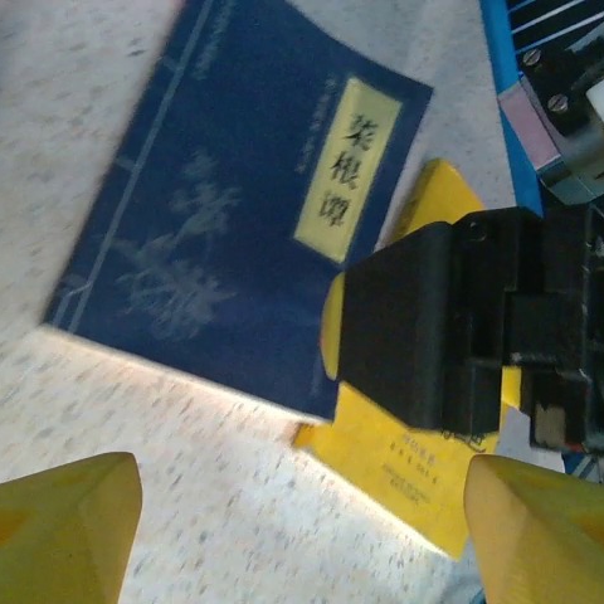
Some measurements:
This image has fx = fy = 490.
<question>What's the straight-line gap from fingertip to the yellow book at (397, 472)? Reply in plain English.</question>
<answer>My estimate: 7.5 inches.</answer>
<question>What's the straight-line gap from fingertip to the navy blue book at (232, 214)? Reply in plain English.</question>
<answer>My estimate: 5.6 inches.</answer>
